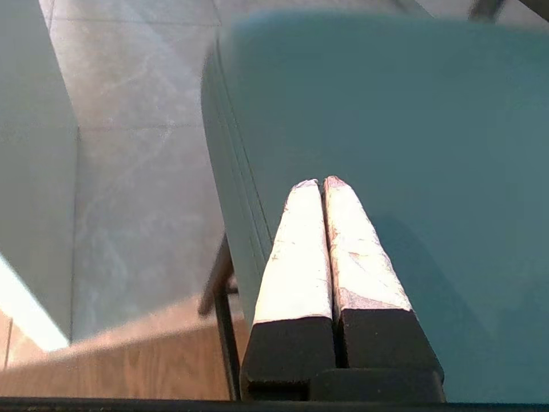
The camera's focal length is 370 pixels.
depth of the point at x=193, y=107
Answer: 118.9 centimeters
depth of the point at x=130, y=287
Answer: 79.1 centimeters
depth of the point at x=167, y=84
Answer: 124.3 centimeters
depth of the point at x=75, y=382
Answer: 66.0 centimeters
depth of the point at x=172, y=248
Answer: 86.7 centimeters
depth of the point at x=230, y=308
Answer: 79.2 centimeters
